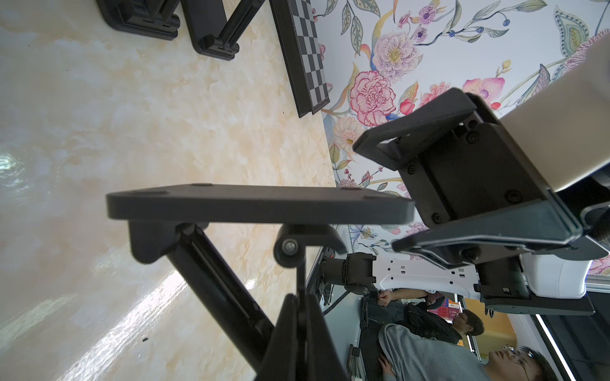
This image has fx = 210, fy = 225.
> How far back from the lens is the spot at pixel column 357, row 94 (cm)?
approx. 67 cm
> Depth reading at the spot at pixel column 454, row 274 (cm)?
approx. 39 cm
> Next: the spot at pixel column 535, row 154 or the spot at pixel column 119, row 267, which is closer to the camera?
the spot at pixel column 535, row 154
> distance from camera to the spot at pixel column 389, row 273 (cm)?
approx. 47 cm
